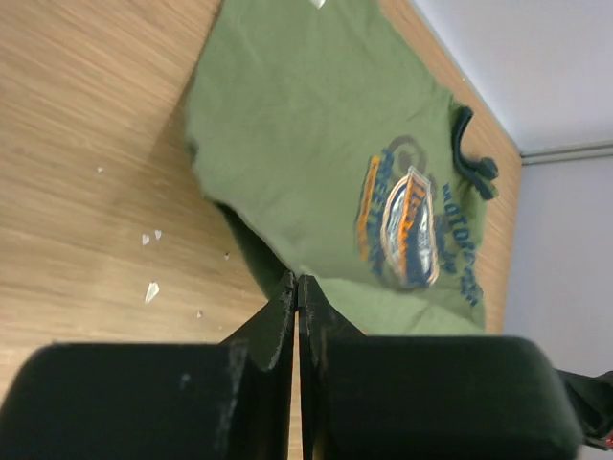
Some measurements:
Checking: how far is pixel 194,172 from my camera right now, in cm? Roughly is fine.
It's 31 cm away.

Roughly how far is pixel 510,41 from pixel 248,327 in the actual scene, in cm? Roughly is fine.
My estimate is 69 cm.

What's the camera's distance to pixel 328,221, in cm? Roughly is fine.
About 41 cm from the camera.

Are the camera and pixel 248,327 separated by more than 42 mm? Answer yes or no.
Yes

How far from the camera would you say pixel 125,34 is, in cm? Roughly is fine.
I'd say 28 cm.

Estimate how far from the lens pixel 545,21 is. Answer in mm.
Approximately 551 mm.

